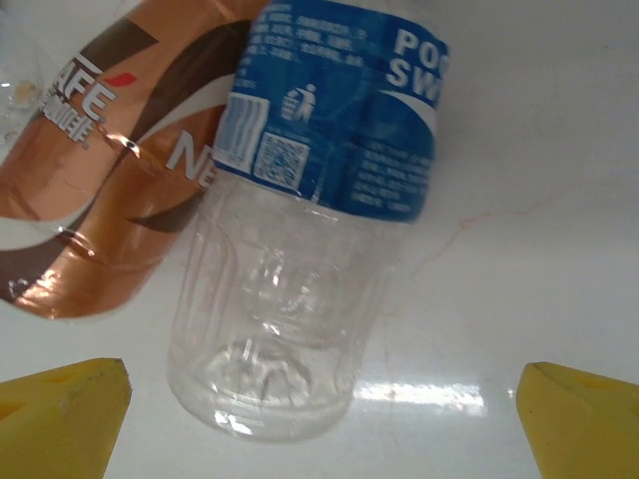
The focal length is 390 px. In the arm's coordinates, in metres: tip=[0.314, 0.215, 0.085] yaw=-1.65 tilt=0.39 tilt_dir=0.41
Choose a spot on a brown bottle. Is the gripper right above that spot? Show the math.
Brown bottle: at (107, 174)
Where the gripper would land: (354, 300)
Error right in the image ≈ -0.067 m
Error up in the image ≈ 0.050 m
Image right, in the arm's axes = (cos(yaw), sin(yaw)) = (cos(-1.65), sin(-1.65)) = (-0.079, -0.997)
Image up, in the arm's axes = (-sin(yaw), cos(yaw)) = (0.997, -0.079)
Move = error right * image right + error up * image up = -0.067 * (-0.079, -0.997) + 0.050 * (0.997, -0.079) = (0.055, 0.063) m
Target = tip + move = (0.314, 0.215) + (0.055, 0.063) = (0.369, 0.278) m
Distance to move = sqrt(0.055^2 + 0.063^2) = 0.084 m
Lined up (within 0.02 m)? 0.084 >= 0.02, so no
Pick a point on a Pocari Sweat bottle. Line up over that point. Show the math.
Pocari Sweat bottle: at (324, 149)
Where the gripper would land: (354, 300)
Error right in the image ≈ -0.001 m
Error up in the image ≈ 0.055 m
Image right, in the arm's axes = (cos(yaw), sin(yaw)) = (cos(-1.65), sin(-1.65)) = (-0.079, -0.997)
Image up, in the arm's axes = (-sin(yaw), cos(yaw)) = (0.997, -0.079)
Move = error right * image right + error up * image up = -0.001 * (-0.079, -0.997) + 0.055 * (0.997, -0.079) = (0.055, -0.003) m
Target = tip + move = (0.314, 0.215) + (0.055, -0.003) = (0.369, 0.212) m
Distance to move = sqrt(0.055^2 + (-0.003)^2) = 0.055 m
Lined up to begin with (within 0.02 m)? 0.055 >= 0.02, so no
